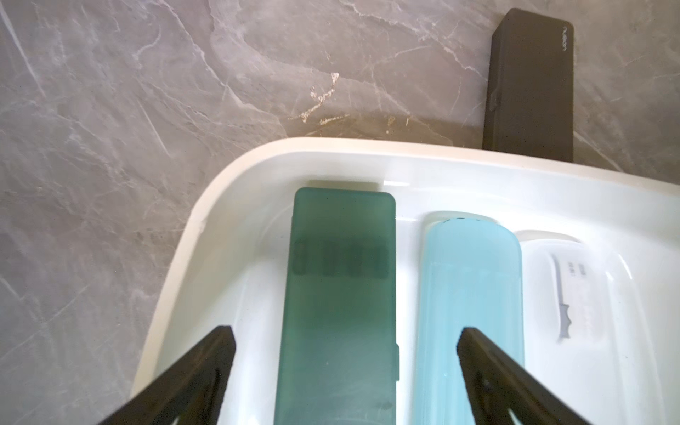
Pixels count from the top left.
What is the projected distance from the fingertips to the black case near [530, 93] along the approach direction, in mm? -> about 179 mm
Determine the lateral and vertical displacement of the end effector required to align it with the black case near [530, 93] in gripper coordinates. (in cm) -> 17.5 cm to the right, then 7.6 cm up
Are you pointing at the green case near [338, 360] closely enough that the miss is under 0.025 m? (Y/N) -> N
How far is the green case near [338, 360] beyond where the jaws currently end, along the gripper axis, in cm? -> about 2.4 cm
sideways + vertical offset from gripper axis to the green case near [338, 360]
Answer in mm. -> 2 mm to the left, then 51 mm down
